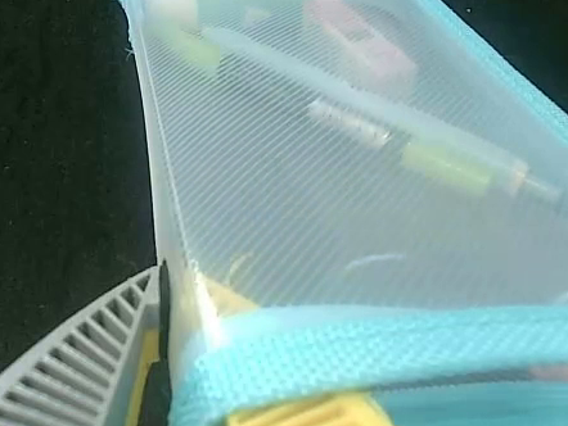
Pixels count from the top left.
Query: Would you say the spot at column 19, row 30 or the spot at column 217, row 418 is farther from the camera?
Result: the spot at column 19, row 30
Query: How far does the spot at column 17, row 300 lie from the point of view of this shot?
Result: 22.8 cm
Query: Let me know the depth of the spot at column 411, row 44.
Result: 24.3 cm
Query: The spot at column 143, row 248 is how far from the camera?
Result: 23.9 cm
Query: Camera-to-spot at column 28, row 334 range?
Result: 22.6 cm
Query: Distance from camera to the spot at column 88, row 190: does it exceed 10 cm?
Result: yes
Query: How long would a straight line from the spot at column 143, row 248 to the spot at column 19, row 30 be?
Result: 11.7 cm
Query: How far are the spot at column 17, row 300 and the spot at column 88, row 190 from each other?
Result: 5.3 cm
